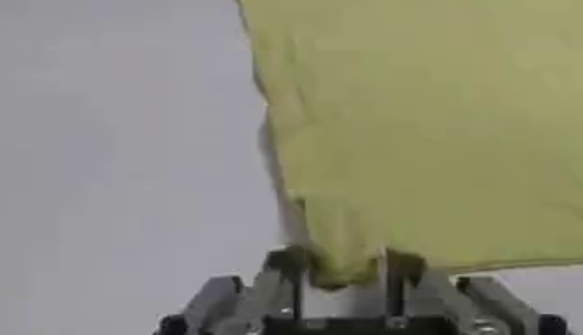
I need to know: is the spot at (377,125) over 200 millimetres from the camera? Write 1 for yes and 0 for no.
1
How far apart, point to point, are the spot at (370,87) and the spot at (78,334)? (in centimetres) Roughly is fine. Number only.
21
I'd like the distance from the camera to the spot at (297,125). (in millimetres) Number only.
297
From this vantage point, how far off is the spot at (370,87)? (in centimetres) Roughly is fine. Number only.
34
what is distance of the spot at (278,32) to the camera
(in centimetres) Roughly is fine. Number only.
39
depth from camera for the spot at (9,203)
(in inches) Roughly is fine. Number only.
9
